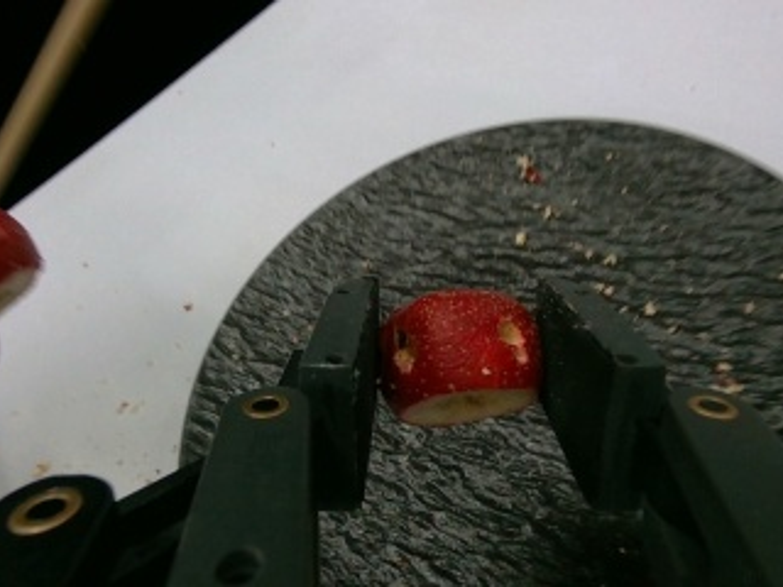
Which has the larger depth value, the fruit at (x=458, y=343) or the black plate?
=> the black plate
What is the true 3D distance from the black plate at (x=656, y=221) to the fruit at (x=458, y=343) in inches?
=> 4.5 inches
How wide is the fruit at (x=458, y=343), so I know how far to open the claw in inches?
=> 1.1 inches
